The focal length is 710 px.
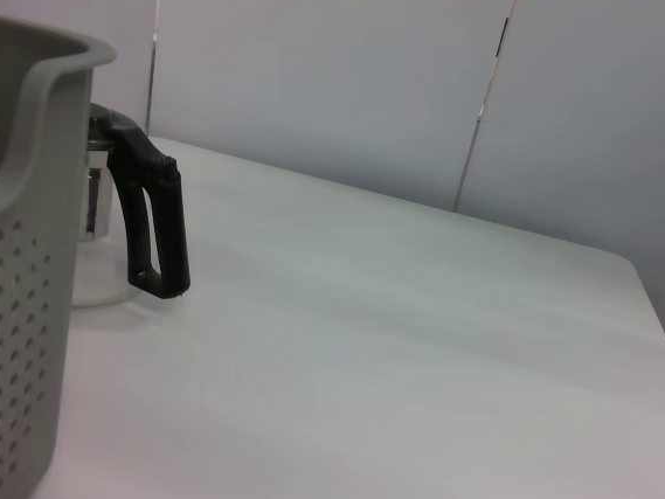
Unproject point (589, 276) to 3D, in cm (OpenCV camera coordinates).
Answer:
(25.9, 2.7, 72.5)

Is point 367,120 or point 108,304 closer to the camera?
point 108,304

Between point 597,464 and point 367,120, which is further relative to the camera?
point 367,120

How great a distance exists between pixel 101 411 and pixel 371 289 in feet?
0.876

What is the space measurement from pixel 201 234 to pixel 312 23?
31.9 cm

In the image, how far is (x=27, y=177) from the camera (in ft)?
0.723

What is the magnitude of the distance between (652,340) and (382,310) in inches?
9.44

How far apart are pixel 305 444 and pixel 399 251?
0.321 m

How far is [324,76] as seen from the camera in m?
0.833

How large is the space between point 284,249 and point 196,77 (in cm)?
32.7

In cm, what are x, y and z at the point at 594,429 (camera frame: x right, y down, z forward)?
(16.8, 11.6, 46.3)

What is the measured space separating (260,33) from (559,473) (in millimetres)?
601

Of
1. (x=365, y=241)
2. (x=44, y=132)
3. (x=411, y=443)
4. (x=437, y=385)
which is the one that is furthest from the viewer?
(x=365, y=241)

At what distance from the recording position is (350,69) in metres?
0.826

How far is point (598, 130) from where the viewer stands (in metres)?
0.797

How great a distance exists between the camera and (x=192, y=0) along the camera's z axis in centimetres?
82.6

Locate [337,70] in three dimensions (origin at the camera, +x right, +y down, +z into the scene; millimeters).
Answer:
(5, -207, 829)

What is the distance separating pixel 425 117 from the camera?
2.729 ft

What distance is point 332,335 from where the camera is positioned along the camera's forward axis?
50.6 centimetres

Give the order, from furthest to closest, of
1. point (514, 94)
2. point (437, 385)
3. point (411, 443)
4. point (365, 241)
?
point (514, 94), point (365, 241), point (437, 385), point (411, 443)

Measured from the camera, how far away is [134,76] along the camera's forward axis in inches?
33.65

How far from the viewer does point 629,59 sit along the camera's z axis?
2.516ft

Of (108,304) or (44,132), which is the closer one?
(44,132)
